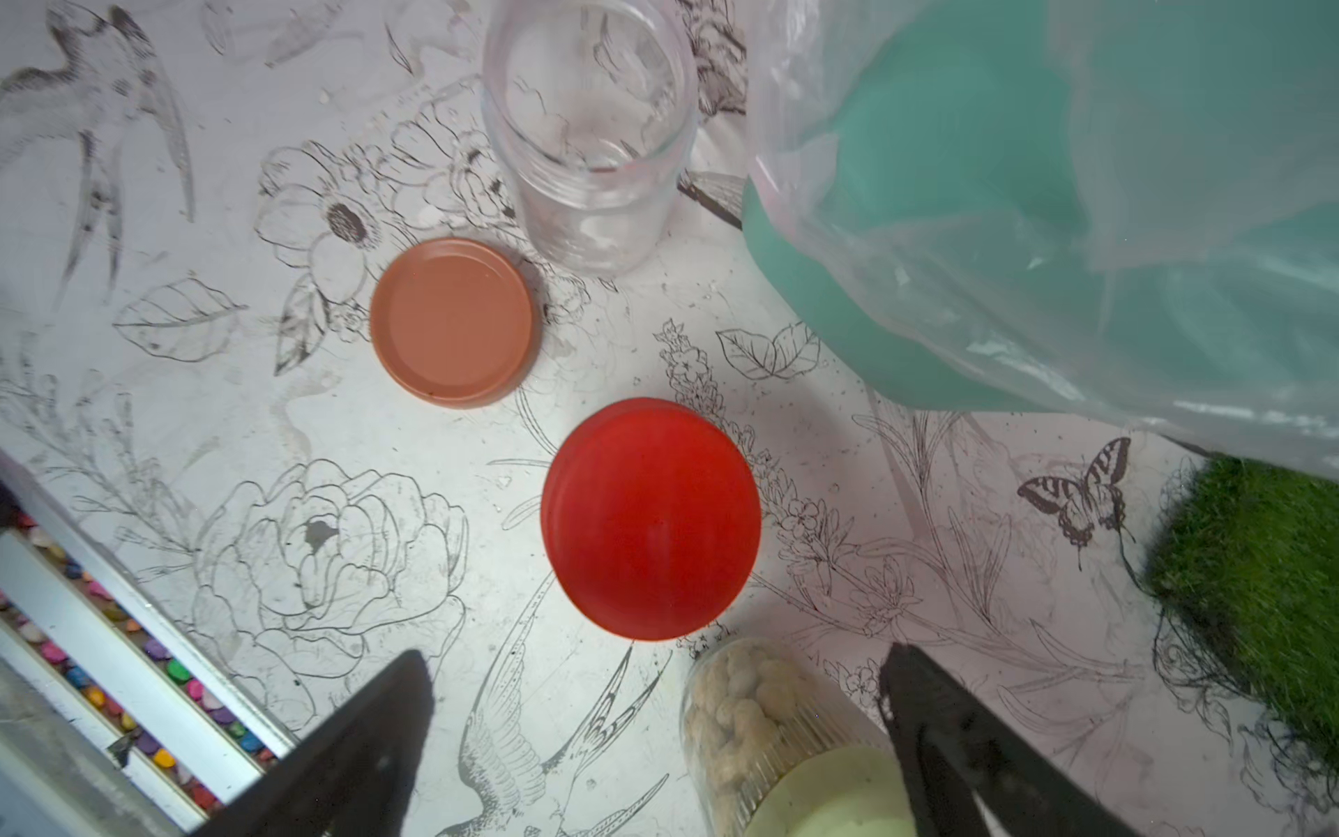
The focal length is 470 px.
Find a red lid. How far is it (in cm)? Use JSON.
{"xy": [648, 510], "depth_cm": 13.8}
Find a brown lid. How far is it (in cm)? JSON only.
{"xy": [453, 306], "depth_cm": 24.2}
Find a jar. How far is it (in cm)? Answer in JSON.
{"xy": [588, 65], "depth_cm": 18.7}
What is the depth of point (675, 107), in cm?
18.2
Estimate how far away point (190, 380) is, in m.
0.239
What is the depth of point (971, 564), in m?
0.296
